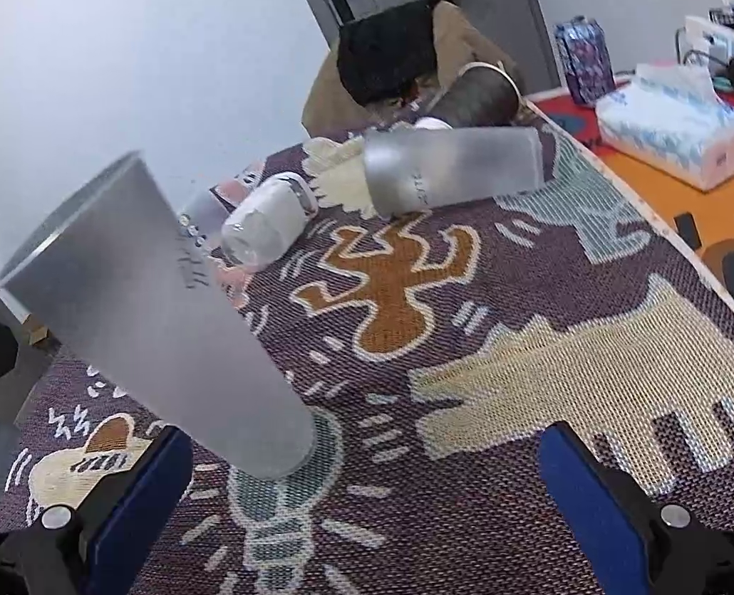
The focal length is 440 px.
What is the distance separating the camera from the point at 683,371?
0.181m

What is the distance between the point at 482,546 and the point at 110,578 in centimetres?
15.7

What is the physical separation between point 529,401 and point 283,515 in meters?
0.147

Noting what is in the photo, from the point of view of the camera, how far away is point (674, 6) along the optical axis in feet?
2.207

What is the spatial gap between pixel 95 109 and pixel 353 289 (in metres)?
1.992

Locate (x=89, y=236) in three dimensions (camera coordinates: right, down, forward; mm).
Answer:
(-93, -21, 125)

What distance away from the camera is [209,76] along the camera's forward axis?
1.610 metres

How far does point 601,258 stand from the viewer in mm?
269

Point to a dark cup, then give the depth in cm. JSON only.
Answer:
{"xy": [474, 97], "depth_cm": 44.0}

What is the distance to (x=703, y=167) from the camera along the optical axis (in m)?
0.264

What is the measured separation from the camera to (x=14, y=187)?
1.795 metres

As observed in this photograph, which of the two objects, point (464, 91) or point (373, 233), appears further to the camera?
point (464, 91)

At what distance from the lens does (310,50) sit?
157.7 centimetres

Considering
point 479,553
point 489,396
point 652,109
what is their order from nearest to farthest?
point 479,553 < point 489,396 < point 652,109

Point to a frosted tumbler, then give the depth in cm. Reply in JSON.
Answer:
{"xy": [450, 169], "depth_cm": 36.2}

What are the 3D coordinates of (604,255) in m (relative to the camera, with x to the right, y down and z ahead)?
(0.163, -0.029, 0.269)

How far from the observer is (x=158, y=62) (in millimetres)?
1541

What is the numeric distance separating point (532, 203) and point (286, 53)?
1603 mm

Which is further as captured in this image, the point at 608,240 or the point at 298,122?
the point at 298,122
